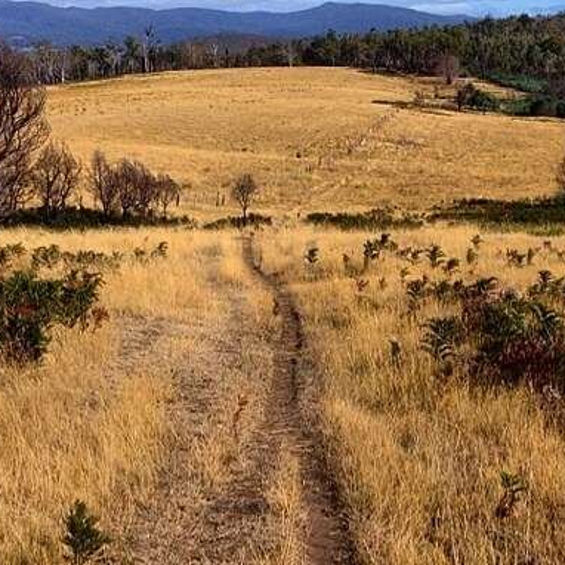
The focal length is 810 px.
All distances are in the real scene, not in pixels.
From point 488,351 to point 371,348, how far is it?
136 centimetres

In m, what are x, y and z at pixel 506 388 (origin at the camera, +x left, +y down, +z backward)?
(-2.00, 0.94, -7.30)

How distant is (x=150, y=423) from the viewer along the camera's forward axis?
258 inches

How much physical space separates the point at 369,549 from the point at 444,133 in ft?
226

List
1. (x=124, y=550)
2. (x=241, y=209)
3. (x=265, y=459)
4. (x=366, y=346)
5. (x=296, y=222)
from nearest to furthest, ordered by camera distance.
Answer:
(x=124, y=550)
(x=265, y=459)
(x=366, y=346)
(x=296, y=222)
(x=241, y=209)

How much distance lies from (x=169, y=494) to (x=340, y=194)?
49.0 meters

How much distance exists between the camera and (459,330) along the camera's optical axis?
9269 mm

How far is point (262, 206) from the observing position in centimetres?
5029

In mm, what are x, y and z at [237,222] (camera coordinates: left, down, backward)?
(2135, -2848, -38568)

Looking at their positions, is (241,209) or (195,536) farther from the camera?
(241,209)

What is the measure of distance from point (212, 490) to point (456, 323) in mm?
4718

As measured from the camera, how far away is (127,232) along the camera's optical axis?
2881 centimetres

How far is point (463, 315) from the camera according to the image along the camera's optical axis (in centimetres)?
996

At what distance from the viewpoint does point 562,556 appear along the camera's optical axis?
4.48 meters

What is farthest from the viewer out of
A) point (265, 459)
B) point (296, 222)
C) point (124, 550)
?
point (296, 222)

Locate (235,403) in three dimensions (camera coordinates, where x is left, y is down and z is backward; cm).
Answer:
(41, 107, -738)

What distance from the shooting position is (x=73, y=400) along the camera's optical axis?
7311 millimetres

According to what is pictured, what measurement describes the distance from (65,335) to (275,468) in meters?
4.62

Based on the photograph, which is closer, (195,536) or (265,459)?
(195,536)

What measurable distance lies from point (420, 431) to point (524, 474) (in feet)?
3.64

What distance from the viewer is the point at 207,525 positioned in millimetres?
5031

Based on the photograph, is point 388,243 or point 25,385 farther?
point 388,243

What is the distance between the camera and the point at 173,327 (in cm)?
1089
